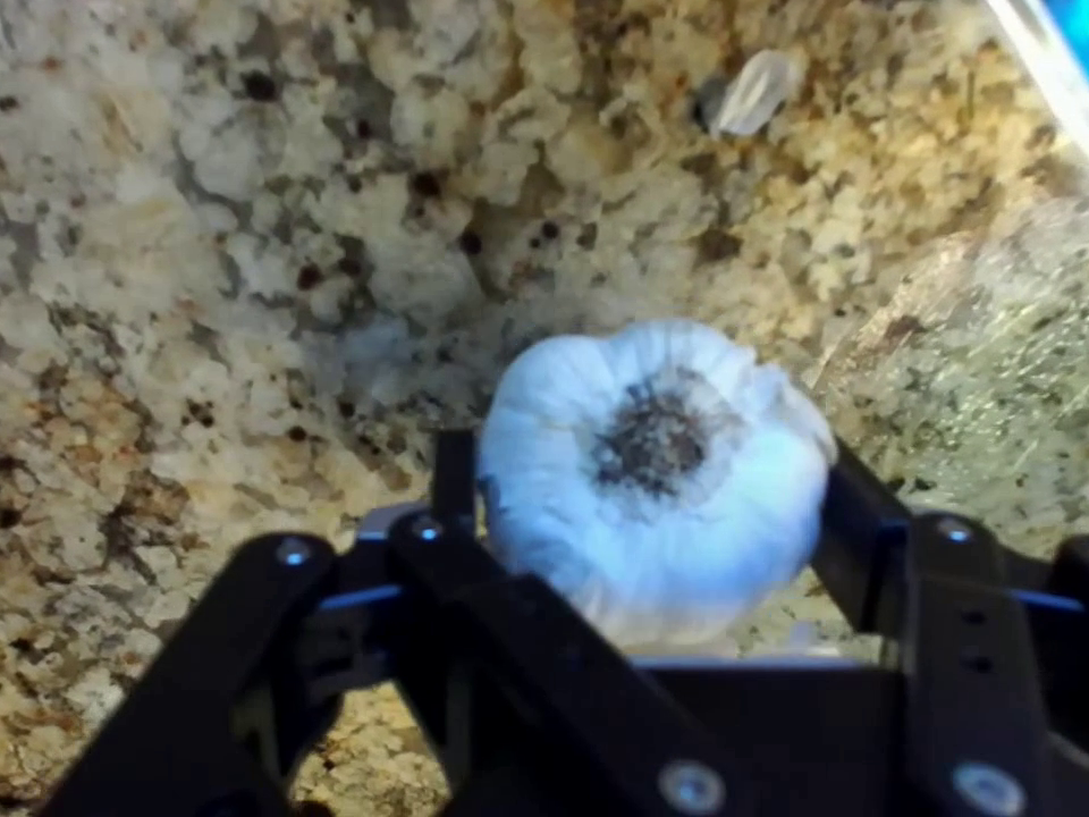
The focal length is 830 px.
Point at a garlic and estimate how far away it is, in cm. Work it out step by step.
Location: (659, 449)
Edges: (506, 370), (794, 576)
Size in the image = sqrt((794 - 506)**2 + (576 - 370)**2) = 354 px
Physical size ~ 6.4 cm
Distance from the camera = focal length * physical size / size in the image = 830 * 6.4 / 354 = 15.0 cm
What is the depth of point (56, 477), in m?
0.213
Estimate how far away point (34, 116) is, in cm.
17.0
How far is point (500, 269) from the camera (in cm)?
18.1
